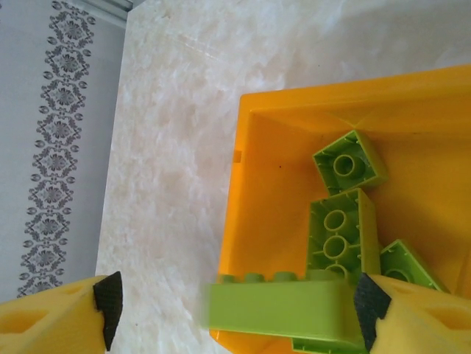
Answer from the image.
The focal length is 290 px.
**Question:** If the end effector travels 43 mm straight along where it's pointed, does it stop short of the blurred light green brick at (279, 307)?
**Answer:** no

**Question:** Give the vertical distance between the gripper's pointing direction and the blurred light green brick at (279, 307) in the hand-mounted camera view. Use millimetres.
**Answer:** 28 mm down

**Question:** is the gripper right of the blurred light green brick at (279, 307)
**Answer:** no

